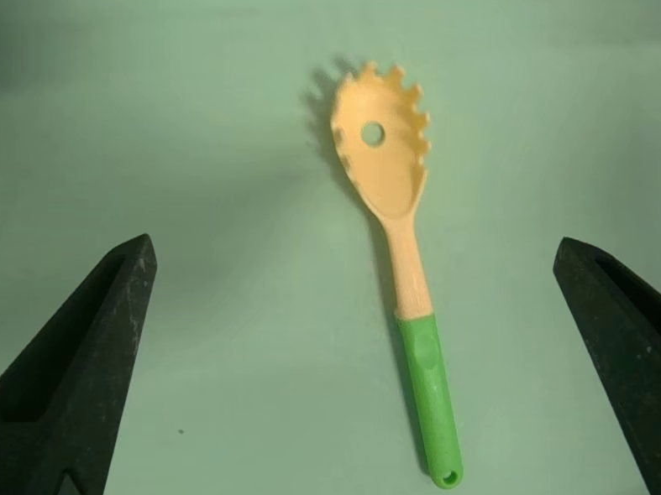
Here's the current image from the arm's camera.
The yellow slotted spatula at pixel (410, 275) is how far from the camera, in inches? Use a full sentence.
The yellow slotted spatula at pixel (410, 275) lies at roughly 8.6 inches from the camera.
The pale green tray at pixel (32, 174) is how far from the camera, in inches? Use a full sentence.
The pale green tray at pixel (32, 174) lies at roughly 8.1 inches from the camera.
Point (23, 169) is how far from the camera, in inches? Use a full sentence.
Point (23, 169) lies at roughly 8.1 inches from the camera.
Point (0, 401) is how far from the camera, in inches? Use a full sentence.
Point (0, 401) lies at roughly 2.9 inches from the camera.
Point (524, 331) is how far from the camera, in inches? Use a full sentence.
Point (524, 331) lies at roughly 9.5 inches from the camera.
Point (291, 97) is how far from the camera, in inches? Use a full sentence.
Point (291, 97) lies at roughly 8.8 inches from the camera.
